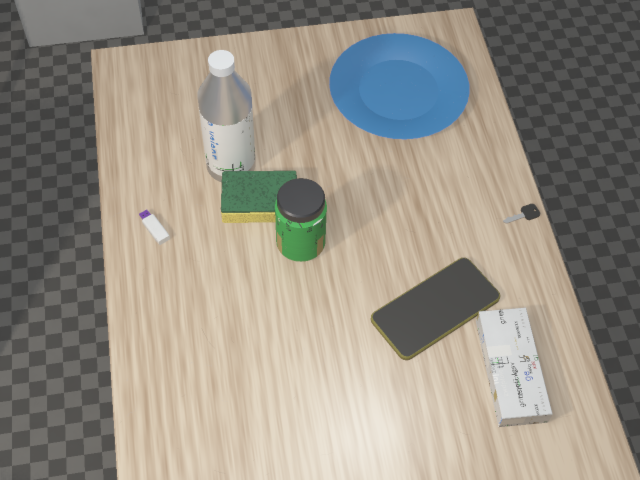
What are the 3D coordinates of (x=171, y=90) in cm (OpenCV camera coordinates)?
(-20.6, -20.8, 136.3)

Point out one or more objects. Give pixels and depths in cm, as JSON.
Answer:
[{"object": "plate", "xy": [399, 86], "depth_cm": 137.0}, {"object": "key", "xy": [525, 213], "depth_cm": 125.8}]

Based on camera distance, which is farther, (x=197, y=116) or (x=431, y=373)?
(x=197, y=116)

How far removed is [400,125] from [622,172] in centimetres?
120.4

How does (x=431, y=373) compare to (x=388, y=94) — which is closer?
(x=431, y=373)

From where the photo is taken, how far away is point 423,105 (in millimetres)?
1352

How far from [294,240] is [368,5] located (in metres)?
1.615

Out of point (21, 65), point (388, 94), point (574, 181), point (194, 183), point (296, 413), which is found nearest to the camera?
point (296, 413)

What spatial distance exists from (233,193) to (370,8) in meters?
1.535

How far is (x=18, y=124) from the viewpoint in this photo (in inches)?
94.59

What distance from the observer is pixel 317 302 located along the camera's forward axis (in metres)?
1.186

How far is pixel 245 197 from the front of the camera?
1231 mm

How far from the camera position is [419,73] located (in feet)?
4.539

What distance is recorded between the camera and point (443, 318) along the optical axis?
116.8 centimetres

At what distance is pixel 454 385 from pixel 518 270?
180 millimetres

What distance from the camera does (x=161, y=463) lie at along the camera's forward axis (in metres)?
1.073

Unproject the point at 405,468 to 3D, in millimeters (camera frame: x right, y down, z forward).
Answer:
(94, 250, 1075)

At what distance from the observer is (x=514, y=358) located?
1.121 meters
